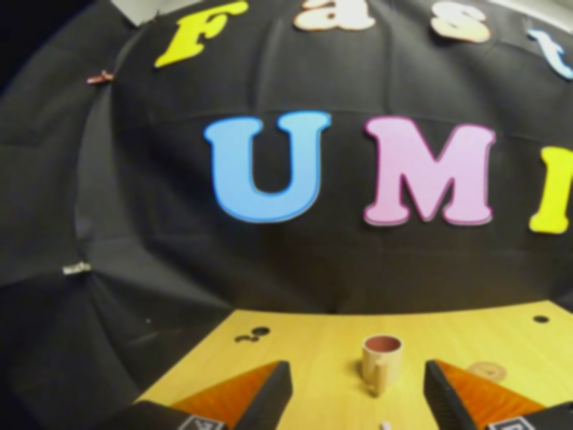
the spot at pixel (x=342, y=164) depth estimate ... 26.0 inches
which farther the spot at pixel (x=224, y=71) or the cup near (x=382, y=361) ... the spot at pixel (x=224, y=71)
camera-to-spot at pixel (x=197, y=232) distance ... 30.6 inches
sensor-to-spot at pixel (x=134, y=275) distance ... 29.3 inches
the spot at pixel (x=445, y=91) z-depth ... 22.2 inches
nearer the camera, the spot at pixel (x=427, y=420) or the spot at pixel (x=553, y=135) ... the spot at pixel (x=427, y=420)
